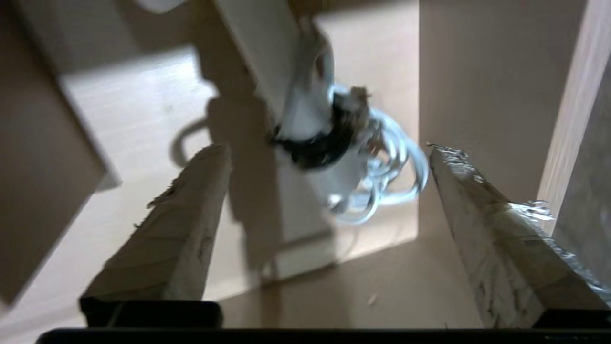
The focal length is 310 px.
Seen from the camera, the point at (484, 151) lies at a depth of 20.2 cm.
The point at (453, 29) and the point at (199, 62) sit about 16.6 cm from each other.
How much farther the point at (65, 244) is than the point at (199, 62) from the camera: 4.3 cm.
The z-distance from the camera to the point at (264, 151) is 24.4 cm.
Relative to the camera, the point at (56, 107) sits at a depth of 18.4 cm.
In this image, the depth of the point at (453, 29) is roughly 19.4 cm.
As far as I can tell, the point at (71, 200) is 18.5 cm from the camera.
